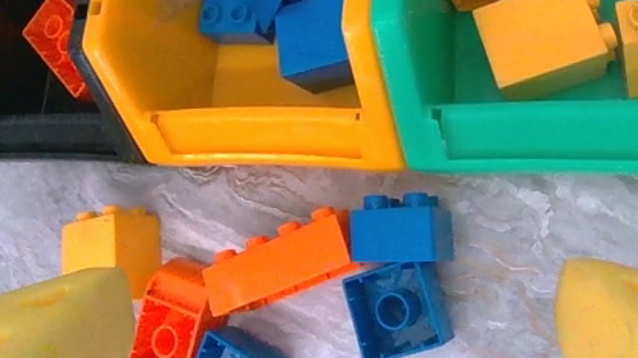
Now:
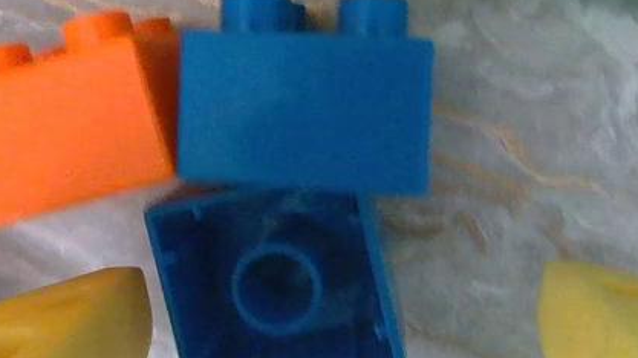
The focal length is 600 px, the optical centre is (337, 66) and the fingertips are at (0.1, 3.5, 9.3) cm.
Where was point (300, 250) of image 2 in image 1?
[400, 295]
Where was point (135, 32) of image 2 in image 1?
[336, 213]
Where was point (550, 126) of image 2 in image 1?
[512, 243]
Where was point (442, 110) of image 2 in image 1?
[464, 240]
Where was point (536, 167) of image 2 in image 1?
[509, 263]
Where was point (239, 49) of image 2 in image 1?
[371, 214]
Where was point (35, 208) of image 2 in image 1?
[305, 277]
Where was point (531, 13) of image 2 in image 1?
[496, 193]
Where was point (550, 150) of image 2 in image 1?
[514, 255]
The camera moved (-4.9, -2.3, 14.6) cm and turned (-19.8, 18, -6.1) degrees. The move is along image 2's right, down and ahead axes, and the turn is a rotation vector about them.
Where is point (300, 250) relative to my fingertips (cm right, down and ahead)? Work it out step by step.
In image 1: (400, 295)
Lens distortion: small
Corrected for the turn = (400, 295) rotated by (19.8, -18, 6.1) degrees = (197, 74)
Disparity in y = 74 − 250 = -176 px
Pixels from centre = 74 − 66 = 8 px
Depth = (focal length × move down − pixels from centre × move ahead) / disparity = (600 × (-2.3) − 8 × 14.6) / (-176) = (-1380 − 116.8) / (-176) = -1496.8 / (-176) = 8.5 cm
Right of the camera = (x − centre x) × depth / focal length = (300 − 337) × 8.5 / 600 = -0.5 cm
Down from the camera = (y − centre y) × depth / focal length = (250 − 66) × 8.5 / 600 = 2.6 cm
Offset = (right, down, depth) − fingertips = (-0.5, 2.6, 8.5) − (0.1, 3.5, 9.3) = (-0.6, -0.9, -0.8) cm
Between the fingers? maybe
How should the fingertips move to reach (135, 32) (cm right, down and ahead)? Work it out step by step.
In image 1: (336, 213)
Lens distortion: small
Corrected for the turn = (336, 213) rotated by (19.8, -18, 6.1) degrees = (137, -8)
Disparity in y = -8 − 32 = -40 px
Pixels from centre = -8 − 66 = -74 px
Depth = (focal length × move down − pixels from centre × move ahead) / disparity = (600 × (-2.3) − (-74) × 14.6) / (-40) = (-1380 − (-1080.4)) / (-40) = -299.6 / (-40) = 7.5 cm
Right of the camera = (x − centre x) × depth / focal length = (135 − 337) × 7.5 / 600 = -2.5 cm
Down from the camera = (y − centre y) × depth / focal length = (32 − 66) × 7.5 / 600 = -0.4 cm
Offset = (right, down, depth) − fingertips = (-2.5, -0.4, 7.5) − (0.1, 3.5, 9.3) = (-2.6, -3.9, -1.8) cm
Between the fingers? no
